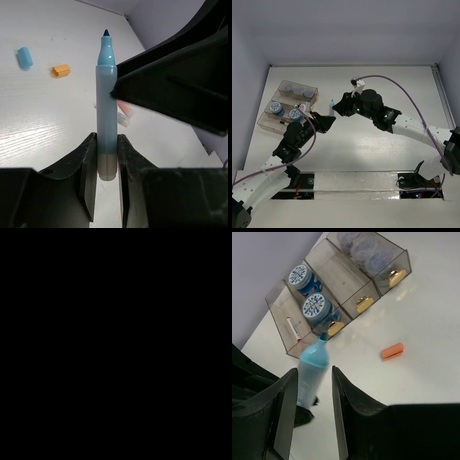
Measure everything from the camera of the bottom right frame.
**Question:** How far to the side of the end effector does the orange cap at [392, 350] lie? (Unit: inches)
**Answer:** Right by 5.3 inches

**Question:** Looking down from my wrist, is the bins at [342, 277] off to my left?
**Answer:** No

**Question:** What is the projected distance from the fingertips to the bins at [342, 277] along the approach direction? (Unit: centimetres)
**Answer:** Roughly 37.4 centimetres

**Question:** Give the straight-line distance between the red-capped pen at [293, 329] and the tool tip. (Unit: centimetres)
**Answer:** Roughly 38.6 centimetres

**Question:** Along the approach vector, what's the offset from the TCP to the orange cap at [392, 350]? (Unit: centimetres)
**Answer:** Roughly 13.3 centimetres

